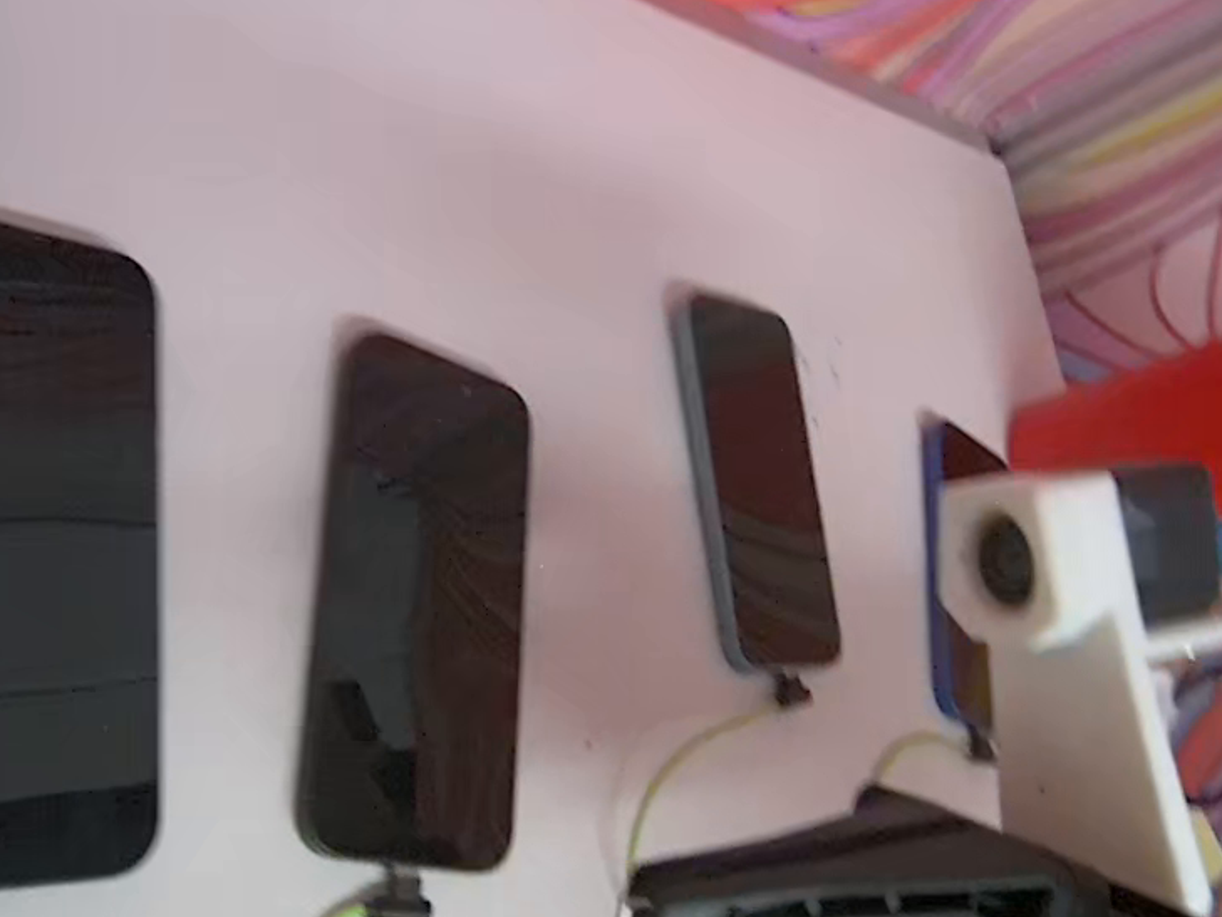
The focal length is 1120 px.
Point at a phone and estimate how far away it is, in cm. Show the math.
Pixel: (743, 388)
Edge pixels: (725, 299), (786, 670)
Span in pixels = sqrt((786 - 725)^2 + (670 - 299)^2) = 376 px
Actual span ≈ 14.7 cm
Depth = focal length * actual span / span in pixels = 1120 * 14.7 / 376 = 43.8 cm
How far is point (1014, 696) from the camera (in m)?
0.26
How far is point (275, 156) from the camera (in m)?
0.35
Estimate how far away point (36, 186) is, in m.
0.29
